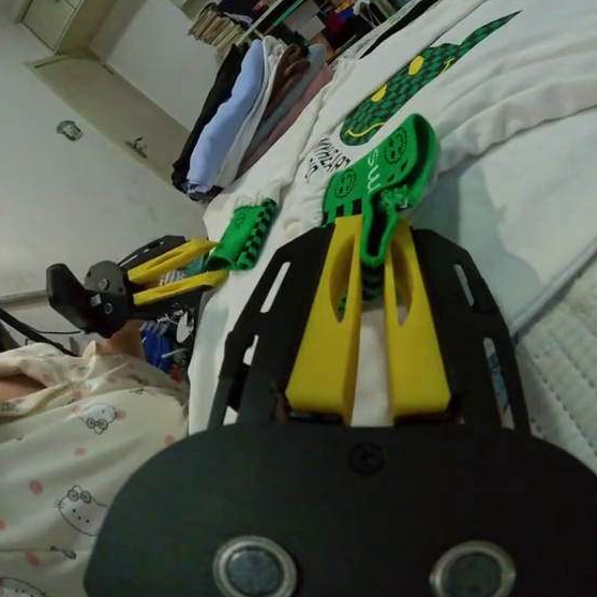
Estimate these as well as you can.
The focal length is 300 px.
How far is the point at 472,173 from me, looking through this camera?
0.25m.
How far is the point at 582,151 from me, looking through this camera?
0.15m.
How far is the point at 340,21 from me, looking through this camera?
2.68m.
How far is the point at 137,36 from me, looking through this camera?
3.03m.
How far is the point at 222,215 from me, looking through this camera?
0.91m.
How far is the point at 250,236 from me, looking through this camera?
0.57m.
